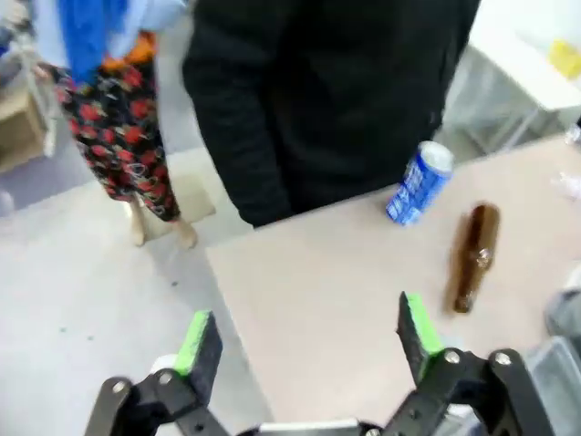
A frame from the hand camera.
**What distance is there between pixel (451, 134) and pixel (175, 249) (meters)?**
1.97 metres

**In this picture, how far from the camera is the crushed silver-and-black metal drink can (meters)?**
I don't see the crushed silver-and-black metal drink can anywhere in the frame.

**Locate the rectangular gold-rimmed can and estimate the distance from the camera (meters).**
I'd need a view that shows the rectangular gold-rimmed can, and this one doesn't.

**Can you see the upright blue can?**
Yes

